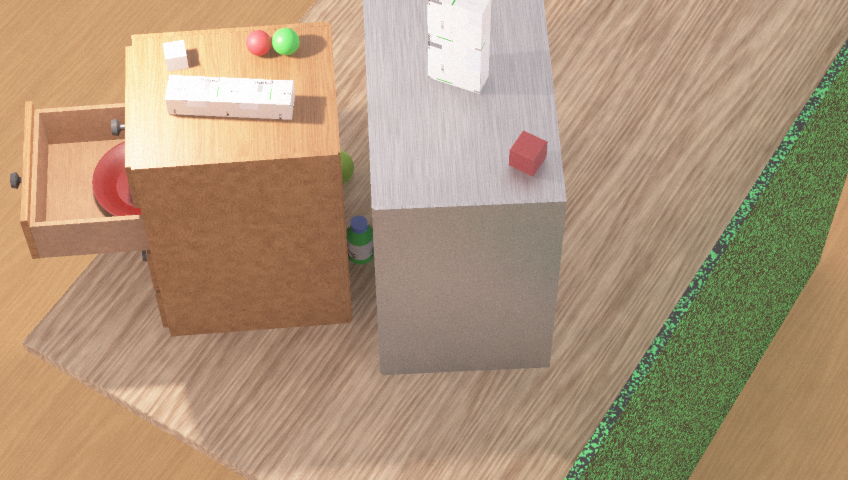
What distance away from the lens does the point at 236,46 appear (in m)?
2.912

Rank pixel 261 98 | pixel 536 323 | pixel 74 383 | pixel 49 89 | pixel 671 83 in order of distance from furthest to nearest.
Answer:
pixel 49 89 → pixel 74 383 → pixel 671 83 → pixel 536 323 → pixel 261 98

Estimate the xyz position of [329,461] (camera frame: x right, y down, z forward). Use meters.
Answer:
(-0.157, 0.368, 3.060)

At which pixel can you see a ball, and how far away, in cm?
(285,41), 286.8 cm

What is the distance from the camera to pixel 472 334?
10.011 feet

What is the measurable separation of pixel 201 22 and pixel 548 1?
144.1 centimetres

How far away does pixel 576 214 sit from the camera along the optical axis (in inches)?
131.15

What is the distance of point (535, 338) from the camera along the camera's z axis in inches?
120.98

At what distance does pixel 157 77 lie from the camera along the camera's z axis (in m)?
2.878

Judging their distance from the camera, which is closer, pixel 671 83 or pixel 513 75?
pixel 513 75

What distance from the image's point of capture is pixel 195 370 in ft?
10.358

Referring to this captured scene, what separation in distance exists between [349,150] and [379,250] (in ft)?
2.029

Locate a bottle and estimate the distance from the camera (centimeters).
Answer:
[360,240], 321.4 centimeters

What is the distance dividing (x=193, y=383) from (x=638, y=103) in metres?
0.996

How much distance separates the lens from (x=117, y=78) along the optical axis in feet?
15.381

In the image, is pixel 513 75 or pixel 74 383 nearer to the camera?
pixel 513 75

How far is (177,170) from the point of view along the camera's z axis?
9.163ft

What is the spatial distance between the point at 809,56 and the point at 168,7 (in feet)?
6.311

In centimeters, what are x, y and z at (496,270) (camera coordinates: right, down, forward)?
(11.4, 4.8, 289.0)
